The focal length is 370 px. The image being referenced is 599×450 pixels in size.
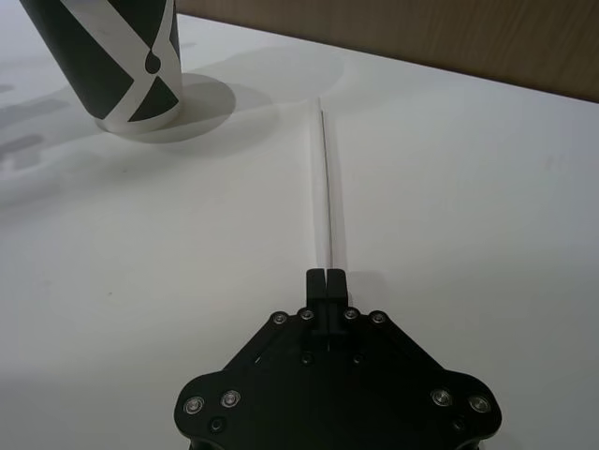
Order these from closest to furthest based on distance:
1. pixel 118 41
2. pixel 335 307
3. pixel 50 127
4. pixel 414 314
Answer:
1. pixel 335 307
2. pixel 414 314
3. pixel 118 41
4. pixel 50 127

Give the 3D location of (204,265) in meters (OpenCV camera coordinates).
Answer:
(-0.049, 0.021, 0.187)

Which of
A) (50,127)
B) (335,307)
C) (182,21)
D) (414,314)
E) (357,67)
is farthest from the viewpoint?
(182,21)

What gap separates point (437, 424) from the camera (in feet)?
0.320

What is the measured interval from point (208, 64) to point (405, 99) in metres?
0.174

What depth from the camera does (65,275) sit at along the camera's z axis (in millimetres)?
178

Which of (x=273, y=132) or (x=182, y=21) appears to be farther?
(x=182, y=21)

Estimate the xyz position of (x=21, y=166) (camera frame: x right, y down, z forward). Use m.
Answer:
(-0.175, -0.036, 0.227)

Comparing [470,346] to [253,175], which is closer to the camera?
[470,346]

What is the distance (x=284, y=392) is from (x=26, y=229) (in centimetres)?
17.3

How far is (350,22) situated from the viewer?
1.082ft

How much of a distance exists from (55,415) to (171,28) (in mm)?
212

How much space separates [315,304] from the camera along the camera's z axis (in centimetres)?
15.9

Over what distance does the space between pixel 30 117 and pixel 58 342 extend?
0.616 ft

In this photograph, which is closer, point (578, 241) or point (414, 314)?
point (414, 314)

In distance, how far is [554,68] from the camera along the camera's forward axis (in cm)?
29.4

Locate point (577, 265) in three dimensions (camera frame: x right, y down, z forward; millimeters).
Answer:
(156, 23, 206)

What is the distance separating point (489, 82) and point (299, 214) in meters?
0.232

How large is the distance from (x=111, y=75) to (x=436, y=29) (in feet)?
0.838

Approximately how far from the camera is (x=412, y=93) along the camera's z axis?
12.12 inches

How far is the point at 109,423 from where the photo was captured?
13.8 cm

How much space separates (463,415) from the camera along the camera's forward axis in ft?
0.328

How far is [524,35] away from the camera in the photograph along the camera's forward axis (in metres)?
0.286
